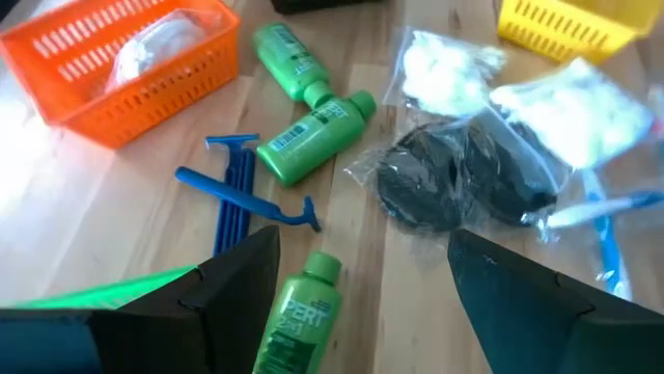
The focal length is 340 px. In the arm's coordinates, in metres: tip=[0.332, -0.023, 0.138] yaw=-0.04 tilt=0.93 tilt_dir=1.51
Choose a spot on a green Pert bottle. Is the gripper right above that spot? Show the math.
Green Pert bottle: at (298, 72)
Going straight down, the gripper lands at: (345, 327)
Gap right in the picture ≈ -0.039 m
Gap up in the picture ≈ 0.192 m
Picture right, in the arm's axes = (cos(yaw), sin(yaw)) = (cos(-0.04), sin(-0.04)) = (0.999, -0.040)
Picture up, in the arm's axes = (-sin(yaw), cos(yaw)) = (0.040, 0.999)
Move = gap right × picture right + gap up × picture up = -0.039 × (0.999, -0.040) + 0.192 × (0.040, 0.999) = (-0.031, 0.193) m
Target = tip + move = (0.332, -0.023) + (-0.031, 0.193) = (0.301, 0.170) m
Distance to move = √((-0.031)² + 0.193²) = 0.195 m
Lined up (within 0.02 m)? 0.195 ≥ 0.02, so no
